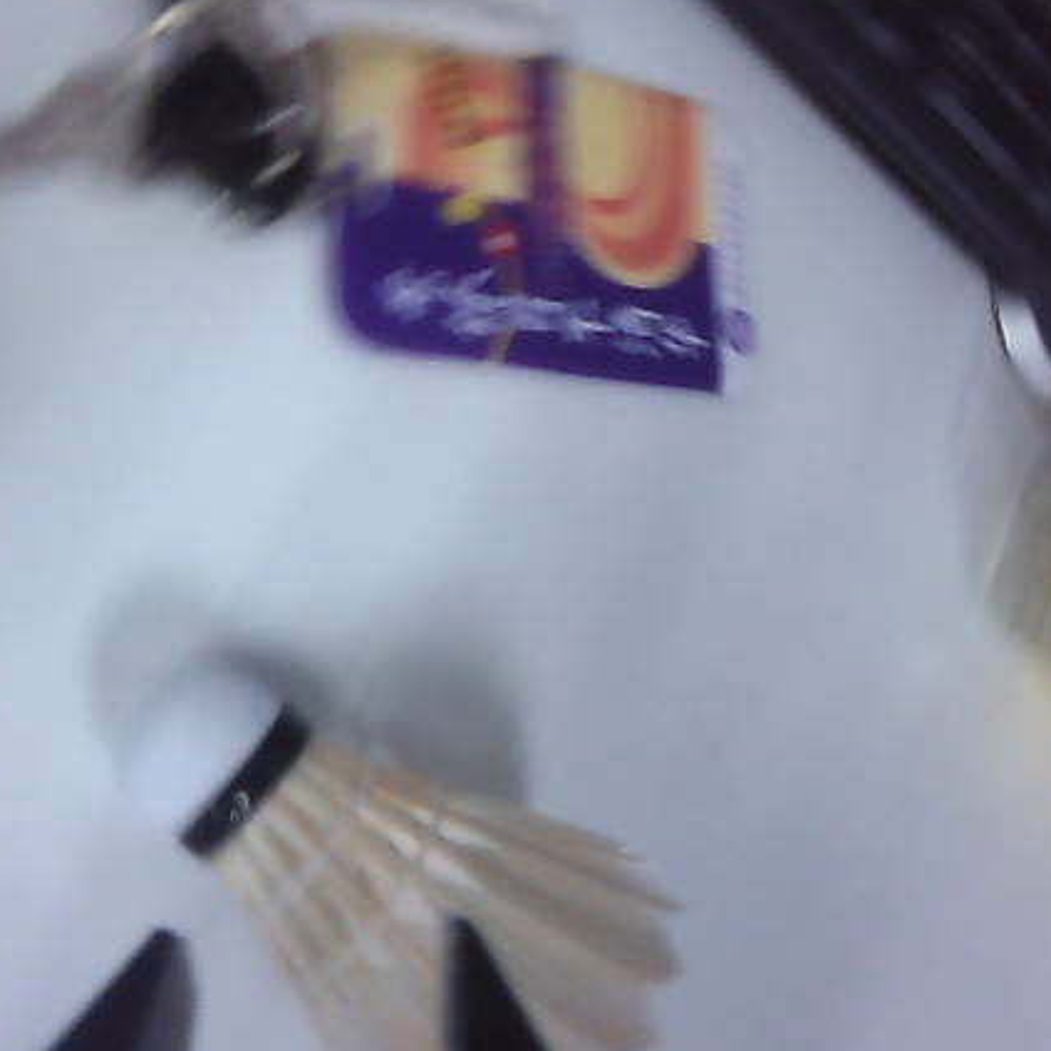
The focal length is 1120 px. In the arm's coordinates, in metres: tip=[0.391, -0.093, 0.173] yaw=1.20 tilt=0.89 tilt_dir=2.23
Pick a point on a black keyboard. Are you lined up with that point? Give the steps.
Black keyboard: at (967, 43)
Spot straight below the gripper: (34, 861)
Offset right in the picture: about 0.194 m
Offset up in the picture: about 0.192 m
Picture right, in the arm's axes = (cos(yaw), sin(yaw)) = (cos(1.20), sin(1.20)) = (0.362, 0.932)
Picture up, in the arm's axes = (-sin(yaw), cos(yaw)) = (-0.932, 0.362)
Move = offset right * picture right + offset up * picture up = 0.194 * (0.362, 0.932) + 0.192 * (-0.932, 0.362) = (-0.109, 0.250) m
New position = tip + move = (0.391, -0.093) + (-0.109, 0.250) = (0.282, 0.157) m
Length of the move = sqrt((-0.109)^2 + 0.250^2) = 0.273 m
Lined up (within 0.02 m)? 0.273 >= 0.02, so no
